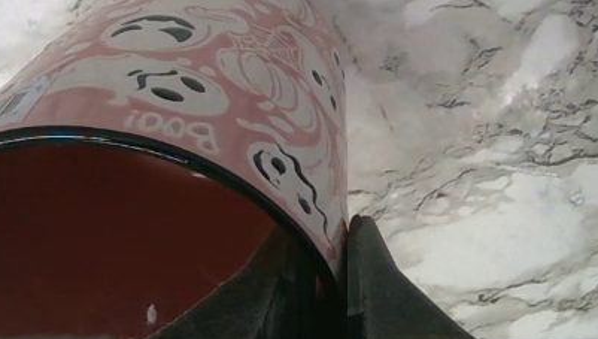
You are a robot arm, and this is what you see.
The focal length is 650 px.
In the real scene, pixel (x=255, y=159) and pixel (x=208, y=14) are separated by 56mm, point to point.
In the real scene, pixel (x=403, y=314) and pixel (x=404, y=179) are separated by 187mm, point to point.
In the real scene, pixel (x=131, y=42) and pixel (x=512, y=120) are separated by 169mm, point to point.
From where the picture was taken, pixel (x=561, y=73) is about 245mm away.
